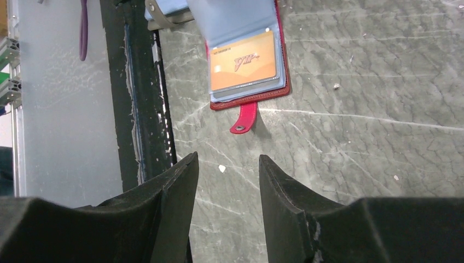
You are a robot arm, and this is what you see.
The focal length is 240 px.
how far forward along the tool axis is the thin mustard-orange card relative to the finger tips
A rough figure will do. 6 in
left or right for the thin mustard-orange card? right
